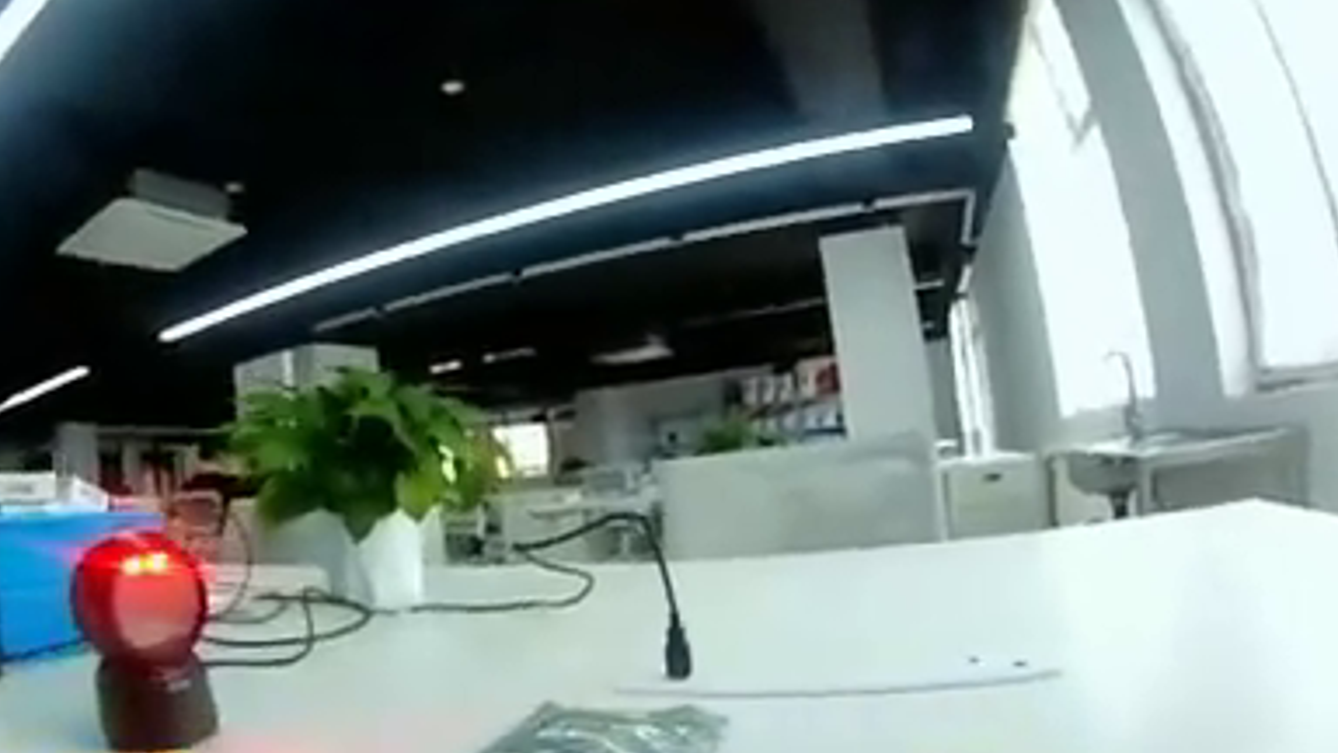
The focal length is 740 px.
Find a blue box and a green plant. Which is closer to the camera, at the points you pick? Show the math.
Blue box: at (15, 559), depth ≈ 57.1 cm
Green plant: at (364, 444), depth ≈ 88.2 cm
Comparison: 57.1 < 88.2
Answer: blue box
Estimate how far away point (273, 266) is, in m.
4.71
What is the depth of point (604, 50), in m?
2.98
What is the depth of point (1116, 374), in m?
2.36
